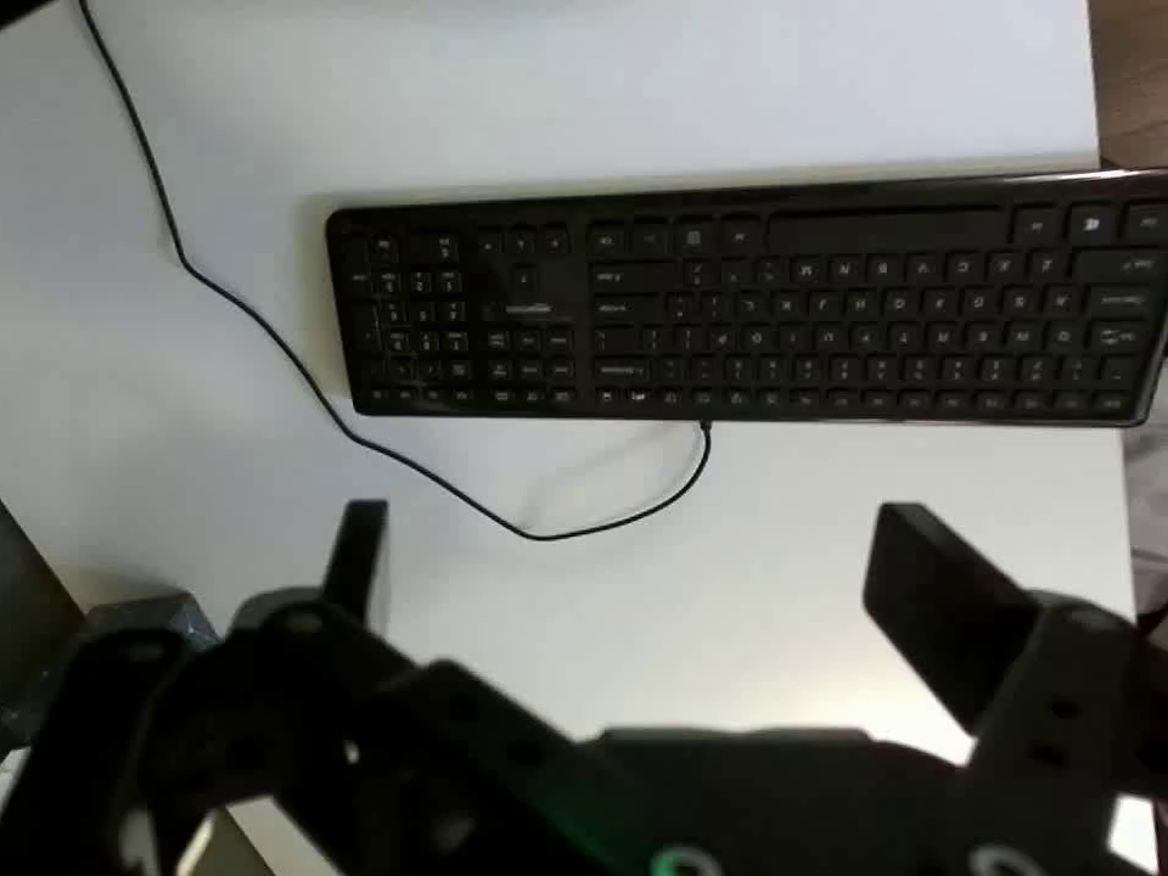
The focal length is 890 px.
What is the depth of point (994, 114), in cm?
43.3
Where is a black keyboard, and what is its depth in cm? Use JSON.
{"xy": [932, 299], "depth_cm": 46.7}
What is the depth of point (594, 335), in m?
0.524
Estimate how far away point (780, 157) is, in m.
0.467
